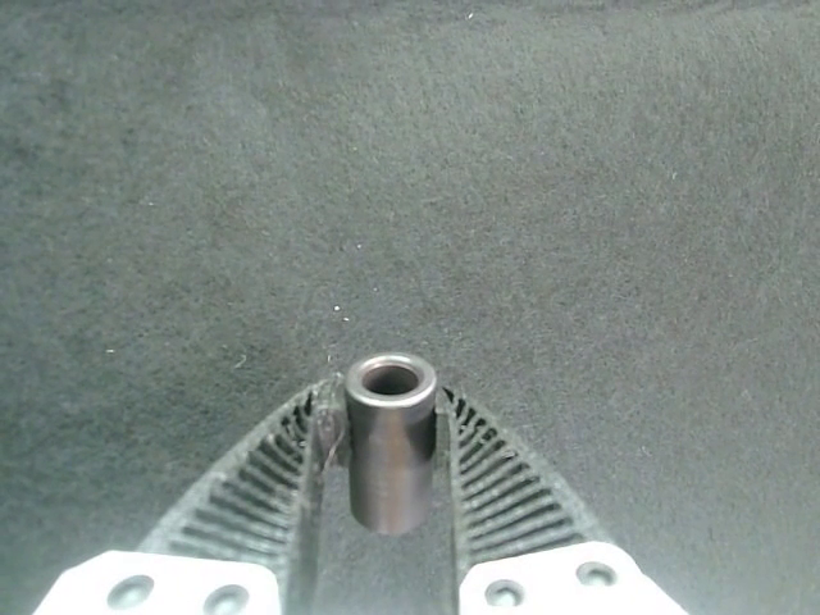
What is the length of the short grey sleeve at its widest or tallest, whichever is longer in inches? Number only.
1.6

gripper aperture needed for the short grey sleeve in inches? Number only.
0.7

